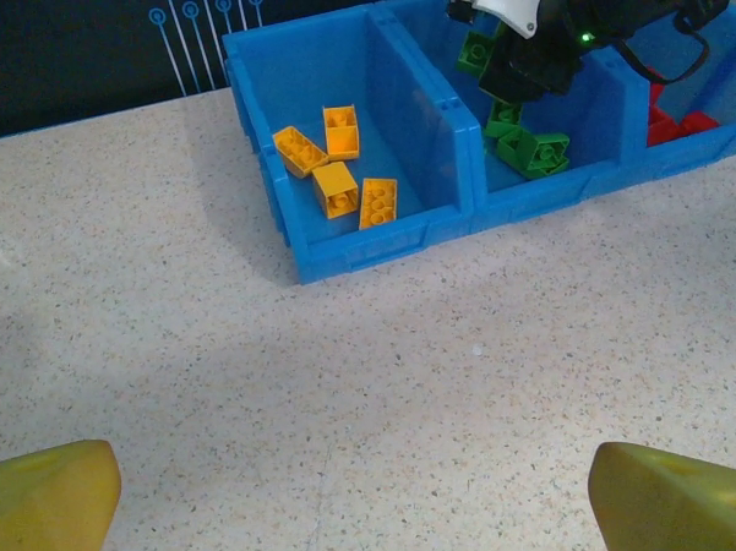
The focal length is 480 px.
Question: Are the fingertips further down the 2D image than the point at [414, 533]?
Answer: No.

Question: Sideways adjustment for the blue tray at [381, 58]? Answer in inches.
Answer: Roughly 1in right.

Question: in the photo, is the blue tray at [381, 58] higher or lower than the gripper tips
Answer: In the photo, the blue tray at [381, 58] appears higher than the gripper tips.

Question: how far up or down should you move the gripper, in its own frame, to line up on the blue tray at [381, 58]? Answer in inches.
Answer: The gripper should go 3in up.

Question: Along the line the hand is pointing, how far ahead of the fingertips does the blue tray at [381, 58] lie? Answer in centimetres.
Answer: 44cm ahead.

